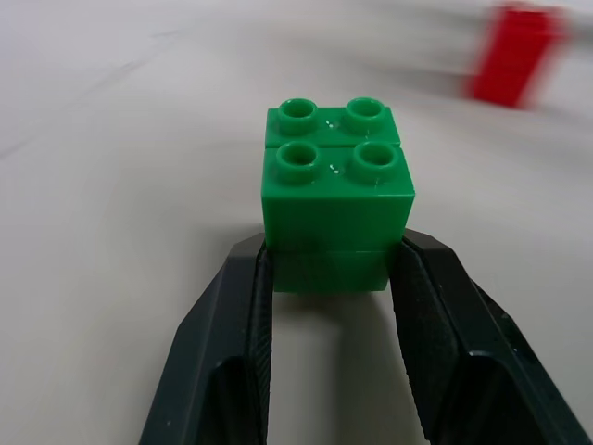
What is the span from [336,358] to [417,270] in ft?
0.112

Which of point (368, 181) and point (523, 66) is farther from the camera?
point (523, 66)

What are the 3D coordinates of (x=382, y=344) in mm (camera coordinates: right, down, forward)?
(22, 32, 96)

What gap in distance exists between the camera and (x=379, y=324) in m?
0.099

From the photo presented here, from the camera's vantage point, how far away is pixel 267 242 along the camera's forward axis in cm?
8.9

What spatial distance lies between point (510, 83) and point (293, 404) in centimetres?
18.1

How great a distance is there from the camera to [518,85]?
0.588 ft

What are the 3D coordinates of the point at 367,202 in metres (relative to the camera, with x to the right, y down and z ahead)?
(0.015, -0.005, 0.078)

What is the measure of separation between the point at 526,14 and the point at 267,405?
0.672 feet

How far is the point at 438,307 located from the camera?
6.4cm

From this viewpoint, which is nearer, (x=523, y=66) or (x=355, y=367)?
(x=355, y=367)

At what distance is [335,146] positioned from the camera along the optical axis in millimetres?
87

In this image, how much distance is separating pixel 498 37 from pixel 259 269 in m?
0.167

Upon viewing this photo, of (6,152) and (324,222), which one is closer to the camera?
(324,222)

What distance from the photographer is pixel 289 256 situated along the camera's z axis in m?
0.092

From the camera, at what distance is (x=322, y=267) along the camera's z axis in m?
0.095

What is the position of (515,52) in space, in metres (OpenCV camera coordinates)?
(0.104, -0.082, 0.171)

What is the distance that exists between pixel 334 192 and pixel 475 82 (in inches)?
6.00

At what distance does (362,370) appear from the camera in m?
0.093

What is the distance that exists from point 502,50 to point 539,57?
0.055 feet

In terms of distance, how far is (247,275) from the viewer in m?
0.074
